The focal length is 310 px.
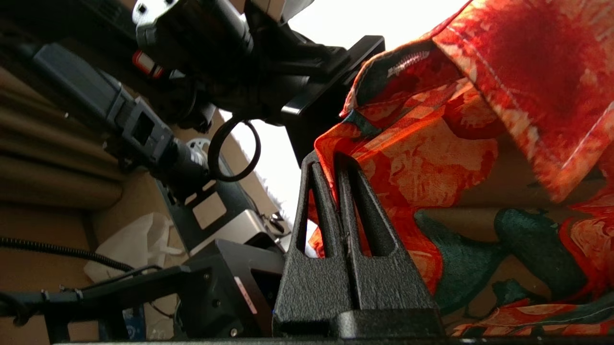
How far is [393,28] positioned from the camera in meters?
0.569

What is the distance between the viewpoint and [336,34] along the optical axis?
0.612 metres

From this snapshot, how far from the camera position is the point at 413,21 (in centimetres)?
55.6
